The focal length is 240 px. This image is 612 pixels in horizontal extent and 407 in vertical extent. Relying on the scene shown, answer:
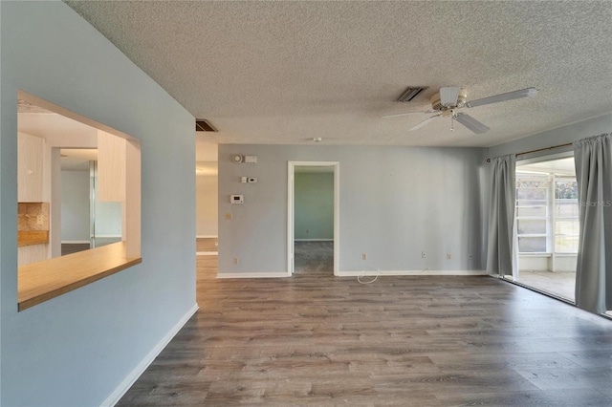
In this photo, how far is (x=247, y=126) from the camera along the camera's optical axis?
3.34 meters

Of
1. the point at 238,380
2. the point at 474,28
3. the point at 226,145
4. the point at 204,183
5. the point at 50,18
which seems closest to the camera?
the point at 50,18

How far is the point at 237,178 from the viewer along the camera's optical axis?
4402mm

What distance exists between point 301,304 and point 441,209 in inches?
129

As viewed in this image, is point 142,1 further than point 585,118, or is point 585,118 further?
point 585,118

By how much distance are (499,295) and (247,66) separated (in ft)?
14.7

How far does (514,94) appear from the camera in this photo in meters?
1.76

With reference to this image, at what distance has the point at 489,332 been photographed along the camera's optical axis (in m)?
2.57

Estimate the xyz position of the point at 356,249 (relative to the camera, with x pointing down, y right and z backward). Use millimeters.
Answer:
(882, 955, -4566)

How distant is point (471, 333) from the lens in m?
2.55

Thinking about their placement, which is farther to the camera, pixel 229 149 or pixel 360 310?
pixel 229 149

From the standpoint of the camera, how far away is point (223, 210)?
14.4 ft

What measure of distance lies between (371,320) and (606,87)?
3190mm

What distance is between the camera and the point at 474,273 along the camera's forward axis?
4629 millimetres

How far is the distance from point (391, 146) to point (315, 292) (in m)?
3.02

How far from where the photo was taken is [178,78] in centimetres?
204

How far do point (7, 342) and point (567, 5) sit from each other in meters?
3.12

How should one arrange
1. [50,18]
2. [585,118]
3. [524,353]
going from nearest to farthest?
[50,18] < [524,353] < [585,118]

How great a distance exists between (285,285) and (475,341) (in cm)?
260

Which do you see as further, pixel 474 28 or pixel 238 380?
pixel 238 380

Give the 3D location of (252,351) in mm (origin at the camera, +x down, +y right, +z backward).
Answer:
(1379, -496, -2242)

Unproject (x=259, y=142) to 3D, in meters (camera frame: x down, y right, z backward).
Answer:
(-1.09, -0.83, -4.30)

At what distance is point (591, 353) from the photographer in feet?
7.31
